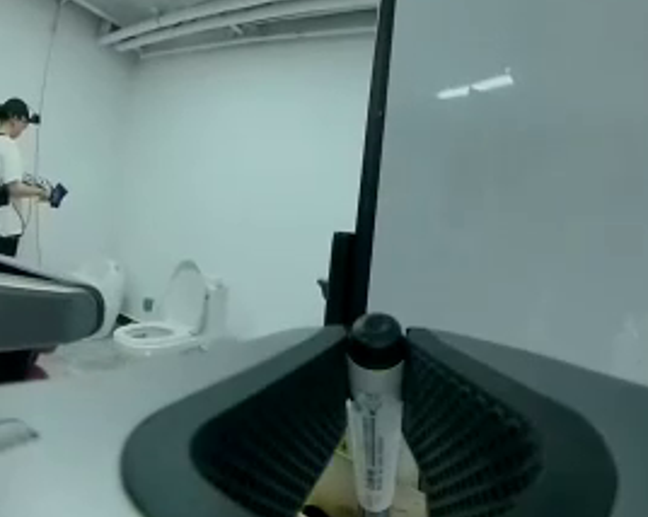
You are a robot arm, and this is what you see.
1. Tell me if the spot at pixel (76, 22) is beyond 2 m from the camera.
Yes.
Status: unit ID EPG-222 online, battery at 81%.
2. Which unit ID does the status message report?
The status message reports unit ID EPG-222.
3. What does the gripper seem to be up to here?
Gripping a marker
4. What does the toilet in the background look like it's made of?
It looks like it's made of glossy white ceramic.
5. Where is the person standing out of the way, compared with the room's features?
Next to the wall on the left
6. From this vantage point, how far off is the spot at pixel (373, 150)? Use meters.
0.33 m.
7. Give the 3D distance separating the white marker @ (375, 440) and the spot at pixel (373, 150). Use meters.
0.26 m.
8. How far away from the viewer does the white marker @ (375, 440) sit? Use meters.
0.13 m.
